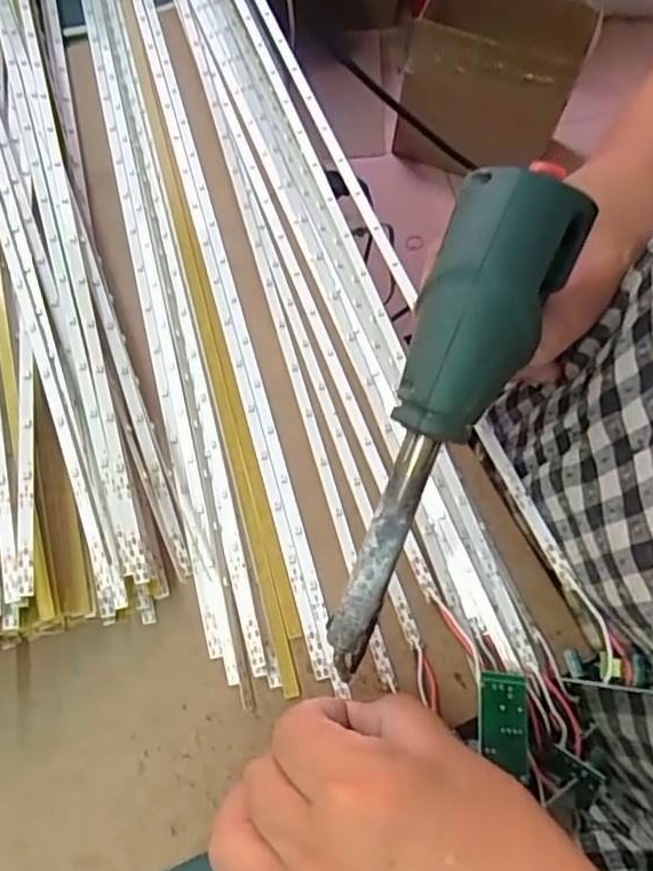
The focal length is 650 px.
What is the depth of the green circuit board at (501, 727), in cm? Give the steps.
Edges: (517, 675), (517, 780)
Actual size ~ 4.0 cm
Apparent size = 780 - 675 = 105 px
Distance from the camera = focal length * actual size / apparent size = 650 * 4.0 / 105 = 24.8 cm
